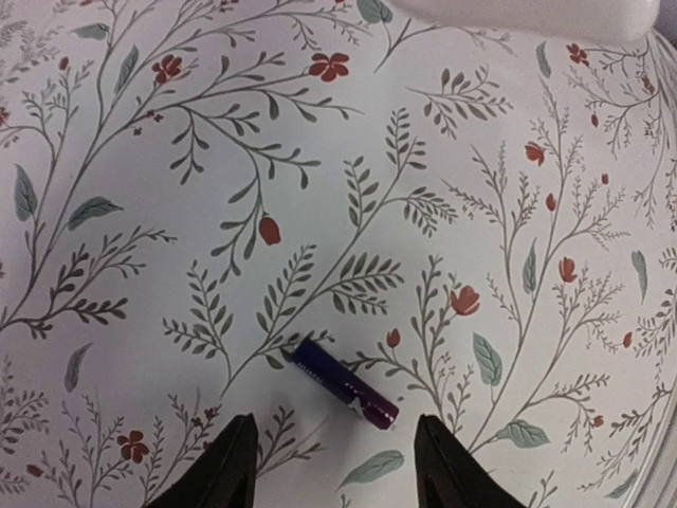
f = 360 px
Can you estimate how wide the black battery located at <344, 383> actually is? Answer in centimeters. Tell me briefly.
Close to 1.0 centimetres.
